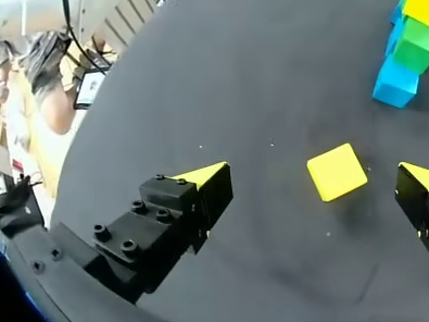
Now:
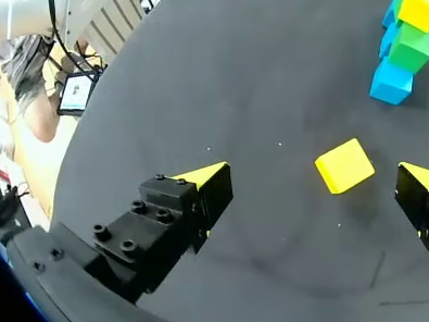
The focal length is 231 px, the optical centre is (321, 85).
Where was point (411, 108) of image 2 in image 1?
[417, 111]
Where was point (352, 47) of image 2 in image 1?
[357, 45]
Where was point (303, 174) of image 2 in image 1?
[299, 177]
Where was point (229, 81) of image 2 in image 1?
[229, 79]
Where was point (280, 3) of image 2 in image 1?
[285, 1]
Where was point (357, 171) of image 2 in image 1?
[351, 178]
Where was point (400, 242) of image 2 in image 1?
[395, 253]
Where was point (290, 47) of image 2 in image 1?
[292, 45]
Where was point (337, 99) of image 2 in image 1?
[337, 100]
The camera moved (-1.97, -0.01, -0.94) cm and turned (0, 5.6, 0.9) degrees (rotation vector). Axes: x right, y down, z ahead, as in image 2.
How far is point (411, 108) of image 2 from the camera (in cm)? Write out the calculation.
Match in image 1: (417, 111)
Lens distortion: too large to triangulate
Depth ≈ 21.6 cm
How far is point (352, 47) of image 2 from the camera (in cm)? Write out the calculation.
Match in image 1: (357, 45)
Lens distortion: small
Corrected for the turn = (357, 45) rotated by (0, -5.6, -0.9) degrees = (334, 45)
Parallax in x = 334 - 352 = -18 px
Pixels from centre = 334 - 321 = 13 px
Depth = (focal length * move right - pixels from centre * move ahead) / parallax = (231 * (-1.97) - 13 * (-0.94)) / (-18) = (-455.07 - (-12.22)) / (-18) = -442.85 / (-18) = 24.6 cm
